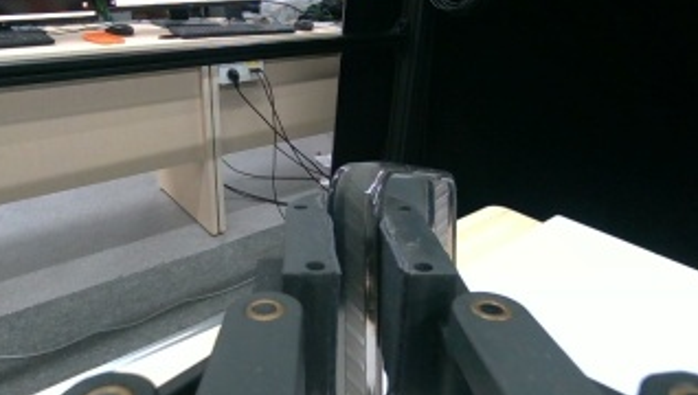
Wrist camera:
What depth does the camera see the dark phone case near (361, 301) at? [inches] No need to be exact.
It's roughly 4 inches from the lens.
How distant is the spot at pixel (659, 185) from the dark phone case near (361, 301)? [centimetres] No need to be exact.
My estimate is 125 centimetres.
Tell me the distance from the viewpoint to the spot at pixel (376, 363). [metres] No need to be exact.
Close to 0.09 metres.
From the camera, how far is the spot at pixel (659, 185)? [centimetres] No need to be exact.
113 centimetres, roughly.
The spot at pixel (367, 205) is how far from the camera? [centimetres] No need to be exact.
Depth: 10 centimetres.
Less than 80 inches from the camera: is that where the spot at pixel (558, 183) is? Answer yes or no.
yes
